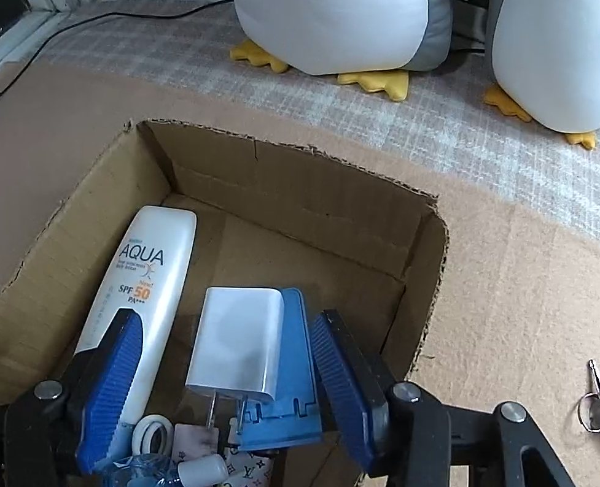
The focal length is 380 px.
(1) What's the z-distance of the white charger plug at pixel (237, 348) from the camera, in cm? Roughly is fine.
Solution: Approximately 15cm.
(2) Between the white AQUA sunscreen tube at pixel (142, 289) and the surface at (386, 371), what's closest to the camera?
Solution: The surface at (386, 371) is closer.
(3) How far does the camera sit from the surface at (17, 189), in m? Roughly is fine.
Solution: It's roughly 0.25m from the lens.
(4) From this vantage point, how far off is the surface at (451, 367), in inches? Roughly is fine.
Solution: It's roughly 7in from the lens.
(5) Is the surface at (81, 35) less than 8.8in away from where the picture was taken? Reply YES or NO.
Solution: NO
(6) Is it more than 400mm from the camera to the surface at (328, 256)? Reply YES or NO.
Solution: NO
